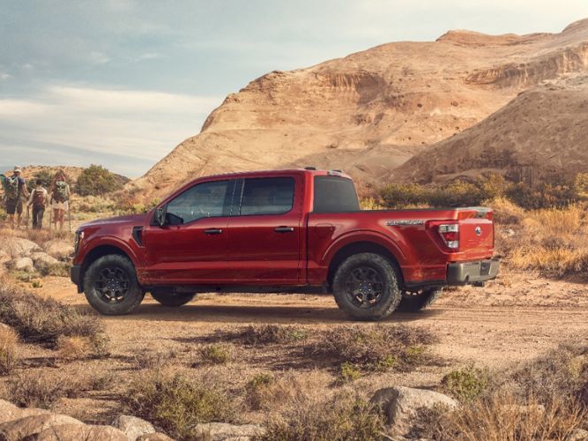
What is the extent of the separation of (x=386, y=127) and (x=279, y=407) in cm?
5368

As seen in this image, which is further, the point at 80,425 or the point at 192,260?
the point at 192,260

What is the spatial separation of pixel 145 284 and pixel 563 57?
5813 cm

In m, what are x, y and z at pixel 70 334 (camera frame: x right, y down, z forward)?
(-2.57, 1.31, 8.51)

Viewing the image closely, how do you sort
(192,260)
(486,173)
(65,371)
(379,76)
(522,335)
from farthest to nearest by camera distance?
(379,76) → (486,173) → (192,260) → (522,335) → (65,371)

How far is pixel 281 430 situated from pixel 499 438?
49.1 inches

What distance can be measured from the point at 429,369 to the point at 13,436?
4033mm

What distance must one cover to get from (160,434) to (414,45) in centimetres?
7172

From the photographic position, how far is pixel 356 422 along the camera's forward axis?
4.58m

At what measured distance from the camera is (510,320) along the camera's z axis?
9.82 m

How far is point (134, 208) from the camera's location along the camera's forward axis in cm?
4022

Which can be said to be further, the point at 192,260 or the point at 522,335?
the point at 192,260

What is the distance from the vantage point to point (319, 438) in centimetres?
431

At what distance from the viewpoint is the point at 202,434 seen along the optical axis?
4.64m

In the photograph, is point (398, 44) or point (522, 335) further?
point (398, 44)

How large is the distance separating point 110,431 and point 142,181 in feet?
162

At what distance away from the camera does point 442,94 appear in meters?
59.7

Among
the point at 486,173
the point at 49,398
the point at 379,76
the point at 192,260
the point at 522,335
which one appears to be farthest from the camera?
the point at 379,76

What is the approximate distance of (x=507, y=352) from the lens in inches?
304

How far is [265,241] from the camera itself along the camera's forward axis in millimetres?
9910

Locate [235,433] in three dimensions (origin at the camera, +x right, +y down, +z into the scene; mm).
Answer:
(-371, 1356, 4725)

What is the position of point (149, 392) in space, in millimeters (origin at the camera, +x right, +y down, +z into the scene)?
(-1084, 1285, 5551)

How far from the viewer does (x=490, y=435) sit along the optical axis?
4014 millimetres
